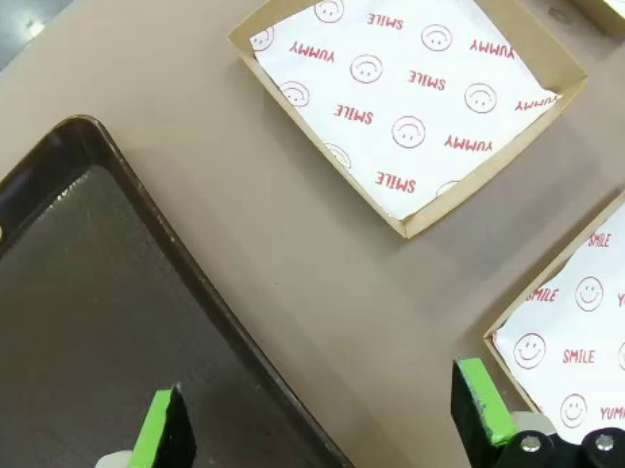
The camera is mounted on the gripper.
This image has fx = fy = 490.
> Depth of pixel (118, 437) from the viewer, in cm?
24.5
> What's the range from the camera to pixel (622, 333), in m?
0.221
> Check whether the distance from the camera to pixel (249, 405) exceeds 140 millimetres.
Yes
